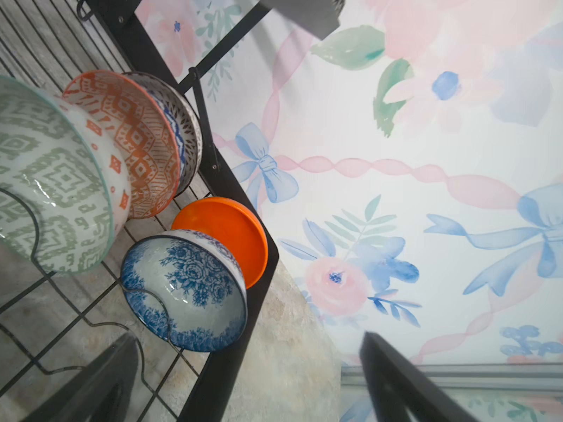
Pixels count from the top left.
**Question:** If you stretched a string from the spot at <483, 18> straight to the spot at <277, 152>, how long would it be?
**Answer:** 27.7 centimetres

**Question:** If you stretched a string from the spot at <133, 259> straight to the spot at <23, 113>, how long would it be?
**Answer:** 12.7 centimetres

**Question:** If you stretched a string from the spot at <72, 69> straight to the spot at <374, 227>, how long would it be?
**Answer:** 46.4 centimetres

